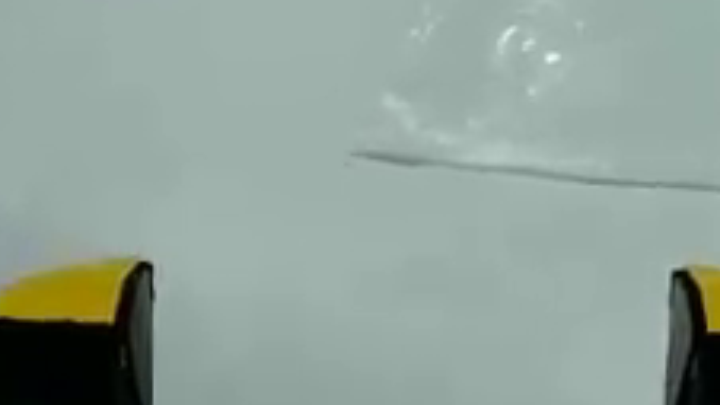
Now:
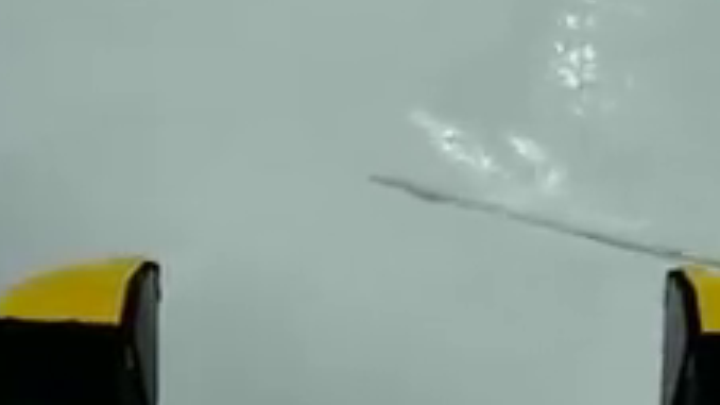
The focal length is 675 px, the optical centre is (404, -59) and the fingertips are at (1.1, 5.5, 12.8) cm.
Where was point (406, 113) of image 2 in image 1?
[373, 100]
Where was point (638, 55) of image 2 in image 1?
[582, 31]
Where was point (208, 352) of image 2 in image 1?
[207, 358]
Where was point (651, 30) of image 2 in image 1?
[592, 9]
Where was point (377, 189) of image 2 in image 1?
[355, 165]
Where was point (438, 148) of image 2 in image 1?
[406, 125]
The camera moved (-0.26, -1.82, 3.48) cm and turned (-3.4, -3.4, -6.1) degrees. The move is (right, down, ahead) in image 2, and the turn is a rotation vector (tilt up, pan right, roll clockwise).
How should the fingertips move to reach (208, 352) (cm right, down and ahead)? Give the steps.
Match in image 1: (207, 358)
Lens distortion: too large to triangulate
Depth ≈ 20.4 cm
Right of the camera ≈ -7.1 cm
Down from the camera ≈ 14.8 cm
From the fingertips = (right, down, depth) - fingertips = (-7.1, 14.8, 20.4) - (1.1, 5.5, 12.8) = (-8.2, 9.3, 7.6) cm
Between the fingers? no
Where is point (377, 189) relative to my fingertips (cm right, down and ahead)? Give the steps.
Match in image 1: (355, 165)
Lens distortion: small
Corrected for the turn = (355, 165) rotated by (3.4, 3.4, 6.1) degrees = (375, 117)
Parallax in y = 117 - 189 = -72 px
Pixels from centre = 117 - (-59) = 176 px
Depth = (focal length * move down - pixels from centre * move ahead) / parallax = (675 * (-1.82) - 176 * 3.48) / (-72) = (-1228.5 - 612.48) / (-72) = -1840.98 / (-72) = 25.6 cm
Right of the camera ≈ -1.1 cm
Down from the camera ≈ 9.9 cm
From the fingertips = (right, down, depth) - fingertips = (-1.1, 9.9, 25.6) - (1.1, 5.5, 12.8) = (-2.2, 4.4, 12.8) cm
Between the fingers? no
